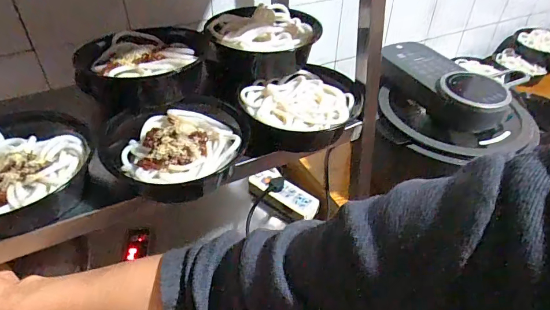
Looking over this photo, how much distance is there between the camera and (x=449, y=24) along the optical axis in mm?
1101

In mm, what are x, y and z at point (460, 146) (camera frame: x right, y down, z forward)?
(317, -15, 646)

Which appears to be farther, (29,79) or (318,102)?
(29,79)

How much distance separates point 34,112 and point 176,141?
7.59 inches

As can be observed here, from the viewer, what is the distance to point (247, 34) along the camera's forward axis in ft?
1.784

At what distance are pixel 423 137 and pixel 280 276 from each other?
0.451 m

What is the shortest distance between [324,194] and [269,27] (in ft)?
1.313

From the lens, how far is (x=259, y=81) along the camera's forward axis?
55.6 cm

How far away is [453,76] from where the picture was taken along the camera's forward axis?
707mm

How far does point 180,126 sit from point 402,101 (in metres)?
0.469

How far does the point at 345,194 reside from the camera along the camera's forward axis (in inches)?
31.90

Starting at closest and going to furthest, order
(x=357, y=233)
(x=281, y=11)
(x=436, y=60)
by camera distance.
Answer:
(x=357, y=233)
(x=281, y=11)
(x=436, y=60)

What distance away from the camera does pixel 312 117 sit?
497 mm

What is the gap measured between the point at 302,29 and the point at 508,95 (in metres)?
0.371

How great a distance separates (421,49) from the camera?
31.36 inches

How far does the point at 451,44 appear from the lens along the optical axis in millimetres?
1160

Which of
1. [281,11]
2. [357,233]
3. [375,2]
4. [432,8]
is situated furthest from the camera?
[432,8]

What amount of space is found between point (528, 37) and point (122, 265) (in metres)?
1.347

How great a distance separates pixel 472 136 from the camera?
66.2 centimetres

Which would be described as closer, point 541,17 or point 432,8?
point 432,8

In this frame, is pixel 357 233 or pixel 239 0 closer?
pixel 357 233

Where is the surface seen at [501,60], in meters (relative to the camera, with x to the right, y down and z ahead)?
(0.732, -0.305, 1.220)

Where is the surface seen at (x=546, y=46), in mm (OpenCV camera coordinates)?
(859, -343, 1196)
